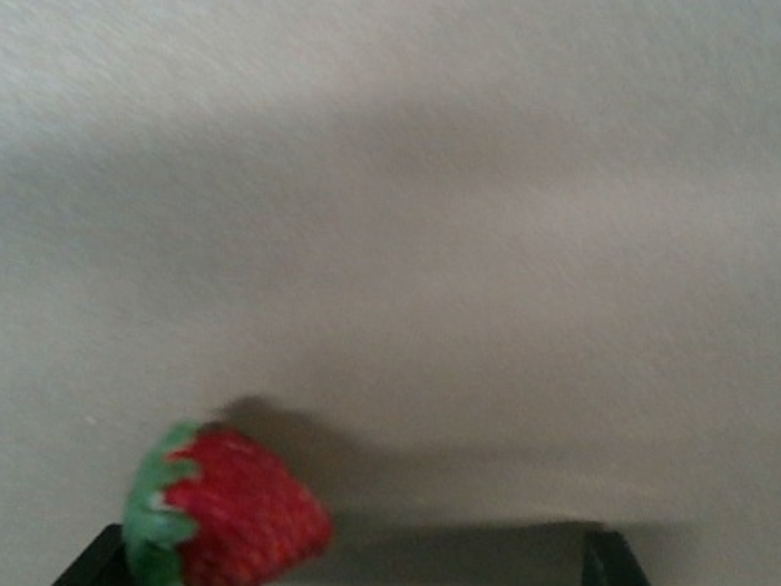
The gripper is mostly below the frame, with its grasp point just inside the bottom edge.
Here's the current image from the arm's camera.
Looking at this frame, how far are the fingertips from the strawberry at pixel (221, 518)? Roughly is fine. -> 5 centimeters
